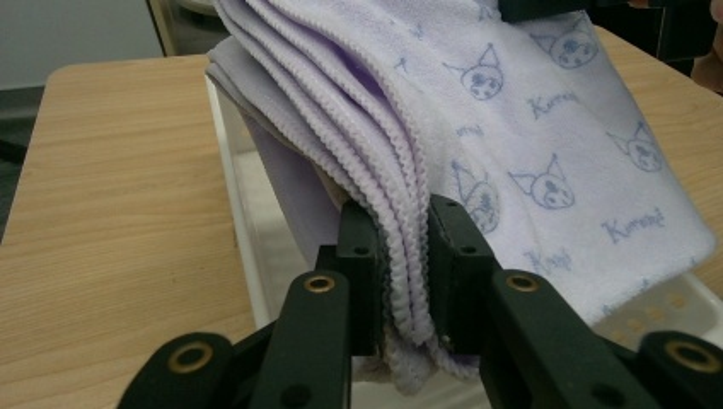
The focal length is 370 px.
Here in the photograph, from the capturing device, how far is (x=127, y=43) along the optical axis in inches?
46.24

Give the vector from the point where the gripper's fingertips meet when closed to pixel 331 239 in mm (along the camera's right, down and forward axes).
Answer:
(-20, 5, 20)

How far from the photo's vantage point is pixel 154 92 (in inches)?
15.07

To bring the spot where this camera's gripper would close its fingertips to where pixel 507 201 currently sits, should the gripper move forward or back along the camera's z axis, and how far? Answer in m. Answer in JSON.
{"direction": "forward", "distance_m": 0.029}

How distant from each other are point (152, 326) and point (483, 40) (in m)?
0.25

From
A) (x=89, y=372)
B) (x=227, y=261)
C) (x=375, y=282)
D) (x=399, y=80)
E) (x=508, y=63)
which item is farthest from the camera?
(x=227, y=261)

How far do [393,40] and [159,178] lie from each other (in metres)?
0.24

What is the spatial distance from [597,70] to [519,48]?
0.04 m

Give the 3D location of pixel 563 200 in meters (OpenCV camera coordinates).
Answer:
(0.084, -0.002, 0.153)

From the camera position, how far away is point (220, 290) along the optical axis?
246mm

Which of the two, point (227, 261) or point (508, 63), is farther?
point (227, 261)

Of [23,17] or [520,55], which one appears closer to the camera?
[520,55]

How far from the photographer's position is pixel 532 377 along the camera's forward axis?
0.06m

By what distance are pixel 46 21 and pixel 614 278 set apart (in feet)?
4.69

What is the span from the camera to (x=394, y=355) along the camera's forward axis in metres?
0.09

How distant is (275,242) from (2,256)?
7.08 inches

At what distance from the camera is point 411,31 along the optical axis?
0.17 meters

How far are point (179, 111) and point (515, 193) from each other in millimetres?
340

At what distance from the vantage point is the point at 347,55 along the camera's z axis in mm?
114

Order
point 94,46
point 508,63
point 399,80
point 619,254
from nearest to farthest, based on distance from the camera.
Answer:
point 399,80 → point 619,254 → point 508,63 → point 94,46

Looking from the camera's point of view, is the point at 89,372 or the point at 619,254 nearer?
the point at 619,254

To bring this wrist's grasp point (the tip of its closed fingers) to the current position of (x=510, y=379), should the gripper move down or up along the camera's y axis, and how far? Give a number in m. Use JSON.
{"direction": "down", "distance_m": 0.025}

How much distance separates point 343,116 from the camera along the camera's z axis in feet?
0.31

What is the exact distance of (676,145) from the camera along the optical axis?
0.41 m

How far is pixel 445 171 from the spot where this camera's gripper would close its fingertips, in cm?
2.7

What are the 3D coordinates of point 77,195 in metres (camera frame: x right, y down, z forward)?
(-0.222, -0.008, 0.287)

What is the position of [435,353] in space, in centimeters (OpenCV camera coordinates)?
(1.8, 3.6, 8.9)
